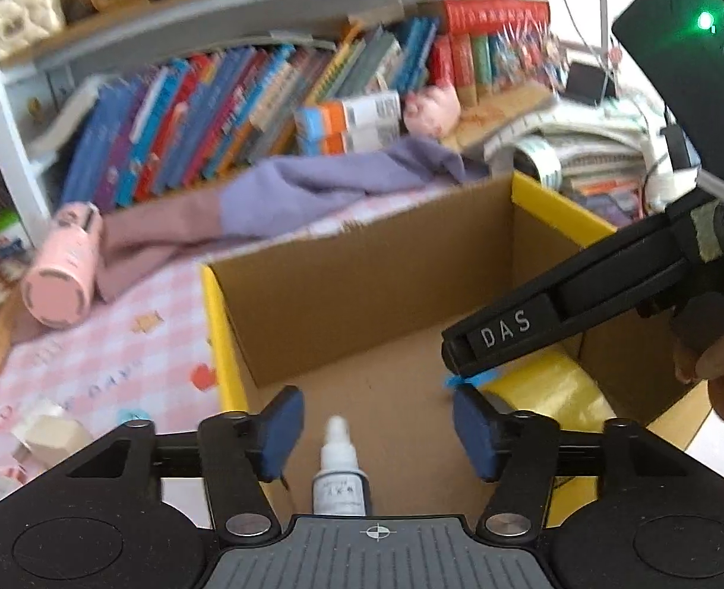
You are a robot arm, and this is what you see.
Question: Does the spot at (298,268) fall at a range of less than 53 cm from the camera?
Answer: Yes

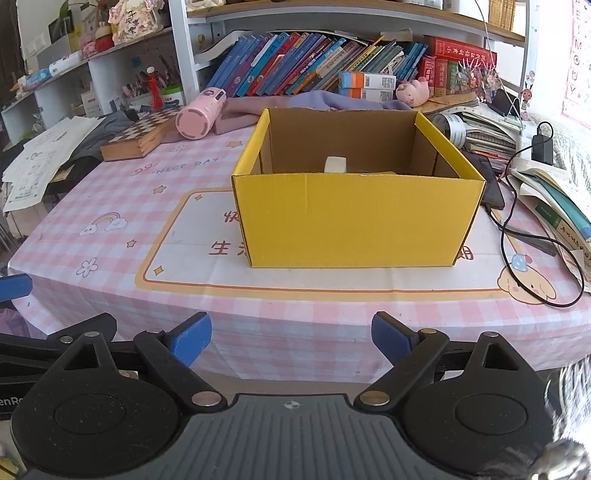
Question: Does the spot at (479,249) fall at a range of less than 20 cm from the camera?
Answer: No

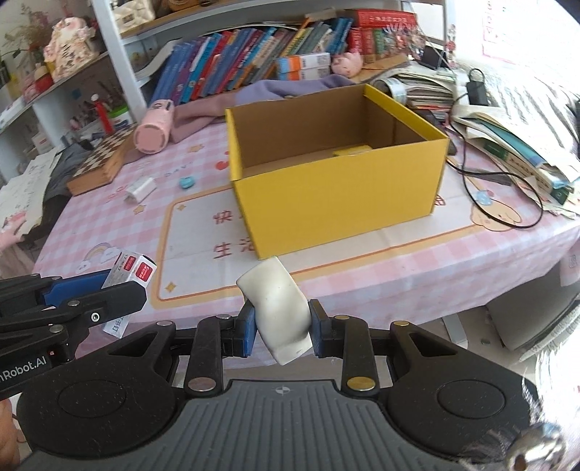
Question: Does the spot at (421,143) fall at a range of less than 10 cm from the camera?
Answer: No

